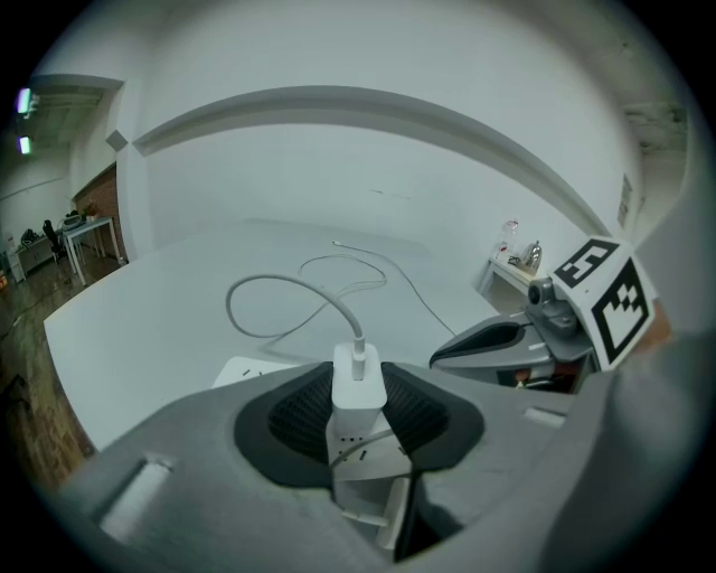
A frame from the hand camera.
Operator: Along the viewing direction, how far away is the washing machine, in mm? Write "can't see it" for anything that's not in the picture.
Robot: can't see it
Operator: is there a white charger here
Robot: yes
